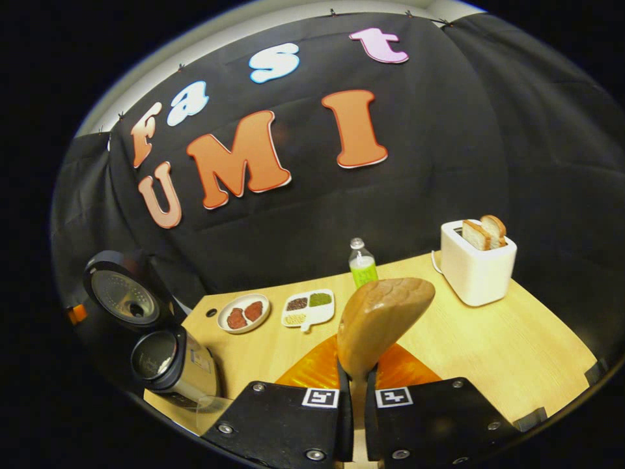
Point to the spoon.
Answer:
(382, 319)

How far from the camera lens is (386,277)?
0.62 meters

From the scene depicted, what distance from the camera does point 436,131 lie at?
515 millimetres

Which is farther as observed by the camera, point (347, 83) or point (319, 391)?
point (347, 83)

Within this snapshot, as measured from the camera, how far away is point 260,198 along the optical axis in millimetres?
698

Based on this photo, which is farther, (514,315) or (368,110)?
(368,110)

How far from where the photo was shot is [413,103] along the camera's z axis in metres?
0.49

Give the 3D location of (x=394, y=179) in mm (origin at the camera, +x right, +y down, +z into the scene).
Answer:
(255, -202, 605)

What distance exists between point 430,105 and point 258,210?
2.358 ft

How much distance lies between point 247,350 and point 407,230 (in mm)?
666

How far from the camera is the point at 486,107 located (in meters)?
0.42

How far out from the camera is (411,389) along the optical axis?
2.20 inches

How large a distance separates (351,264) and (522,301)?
0.46 m

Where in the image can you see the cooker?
(174, 365)

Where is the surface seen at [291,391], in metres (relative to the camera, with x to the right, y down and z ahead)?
(-0.014, 0.075, 0.065)

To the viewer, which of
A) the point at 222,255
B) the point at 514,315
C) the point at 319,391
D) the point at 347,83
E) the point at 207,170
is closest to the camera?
the point at 319,391

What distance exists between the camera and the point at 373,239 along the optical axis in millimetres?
694

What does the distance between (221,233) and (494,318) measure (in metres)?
0.92

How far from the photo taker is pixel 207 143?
0.62 metres
